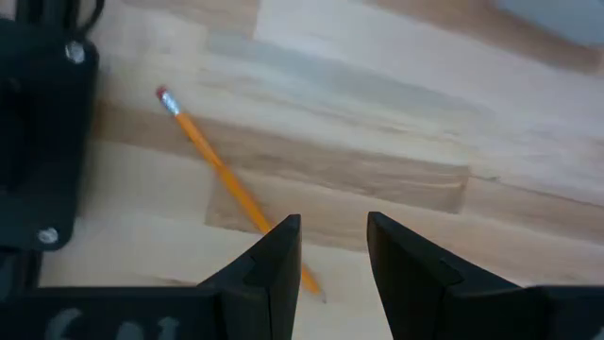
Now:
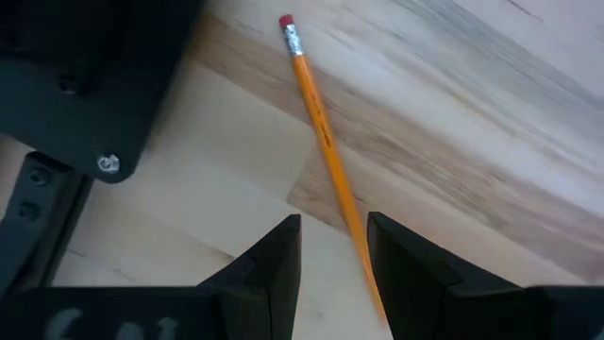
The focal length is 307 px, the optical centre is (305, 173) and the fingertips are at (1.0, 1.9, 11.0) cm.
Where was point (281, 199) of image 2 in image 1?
[201, 223]
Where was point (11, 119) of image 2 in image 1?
out of view
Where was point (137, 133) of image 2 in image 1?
[66, 205]
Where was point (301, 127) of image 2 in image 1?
[198, 164]
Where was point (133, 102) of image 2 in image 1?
[56, 183]
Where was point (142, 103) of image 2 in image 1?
[63, 182]
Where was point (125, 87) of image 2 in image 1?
[46, 174]
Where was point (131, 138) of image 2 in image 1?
[62, 210]
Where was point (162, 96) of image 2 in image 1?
[79, 173]
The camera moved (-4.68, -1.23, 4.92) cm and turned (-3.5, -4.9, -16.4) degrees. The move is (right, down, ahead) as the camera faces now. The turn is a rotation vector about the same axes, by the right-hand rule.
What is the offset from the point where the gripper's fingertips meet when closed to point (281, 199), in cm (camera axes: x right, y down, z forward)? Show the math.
In image 1: (201, 223)
Lens distortion: small
Without the rotation = (201, 223) rotated by (3.5, 4.9, 16.4) degrees = (223, 176)
Shift in x = 223 - 281 = -58 px
Pixels from centre = 223 - 305 = -82 px
Depth = (focal length · move right - pixels from centre · move ahead) / shift = (307 · (-4.68) - (-82) · 4.92) / (-58) = (-1436.76 - (-403.44)) / (-58) = -1033.32 / (-58) = 17.8 cm
Right of the camera = (x - centre x) · depth / focal length = (281 - 305) · 17.8 / 307 = -1.4 cm
Down from the camera = (y - centre y) · depth / focal length = (199 - 173) · 17.8 / 307 = 1.5 cm
Offset = (right, down, depth) - fingertips = (-1.4, 1.5, 17.8) - (1.0, 1.9, 11.0) = (-2.4, -0.4, 6.8) cm
Is that point where the fingertips would close? no
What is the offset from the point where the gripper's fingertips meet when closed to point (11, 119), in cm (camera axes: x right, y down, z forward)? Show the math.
In image 1: out of view, so can't triangulate
Depth by eye ≈ 14.0 cm
Right of the camera = (x - centre x) · depth / focal length = (11 - 305) · 14.0 / 307 = -13.4 cm
Down from the camera = (y - centre y) · depth / focal length = (119 - 173) · 14.0 / 307 = -2.5 cm
Offset = (right, down, depth) - fingertips = (-13.4, -2.5, 14.0) - (1.0, 1.9, 11.0) = (-14.4, -4.4, 3.0) cm
Is that point where the fingertips would close? no
